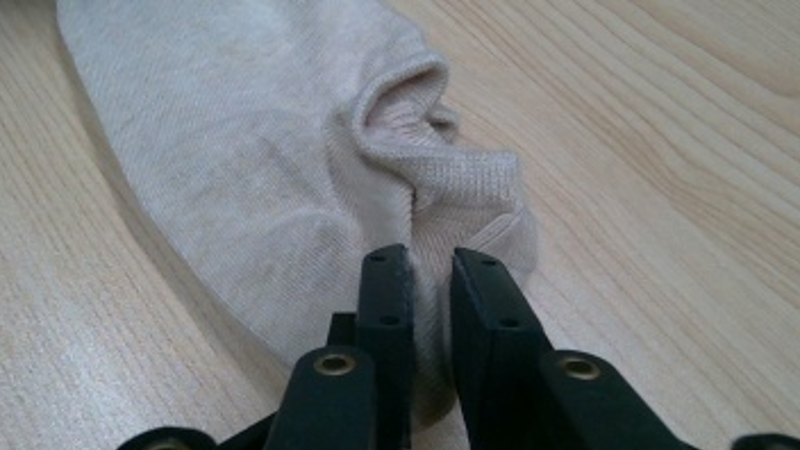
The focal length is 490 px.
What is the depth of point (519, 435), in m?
0.076
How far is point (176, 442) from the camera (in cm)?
6.0
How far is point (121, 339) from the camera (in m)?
0.111
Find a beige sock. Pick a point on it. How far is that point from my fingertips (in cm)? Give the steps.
Where the fingertips would meet: pixel (426, 310), depth ≈ 11.2 cm
Beige sock: pixel (280, 128), depth ≈ 12.3 cm
Forward = object depth - fingertip depth = 12.3 - 11.2 = 1.1 cm
Right of the fingertips ≈ -3.5 cm
Down from the fingertips ≈ -4.5 cm
Straight-line distance = sqrt(forward^2 + right^2 + down^2) = sqrt(1.1^2 + (-3.5)^2 + (-4.5)^2) = 5.8 cm
